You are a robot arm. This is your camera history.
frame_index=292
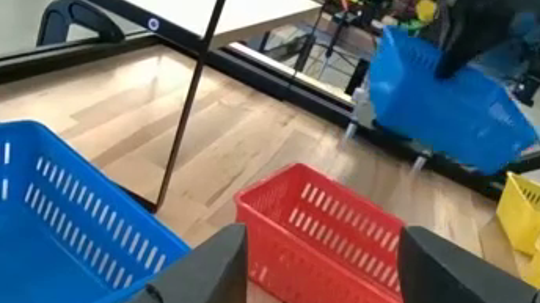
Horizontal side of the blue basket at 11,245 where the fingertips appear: right
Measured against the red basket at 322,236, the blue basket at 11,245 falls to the left in the image.
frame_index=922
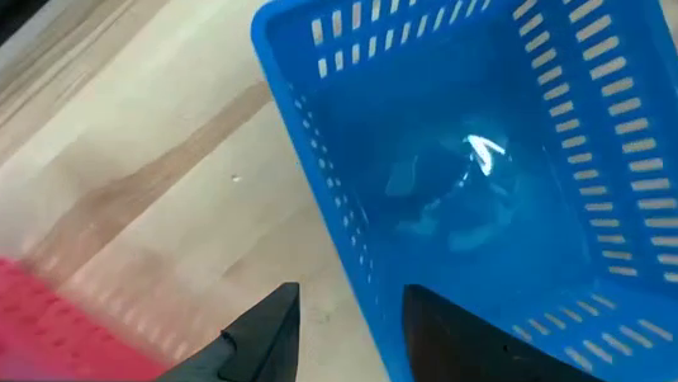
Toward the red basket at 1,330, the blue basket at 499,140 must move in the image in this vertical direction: down.
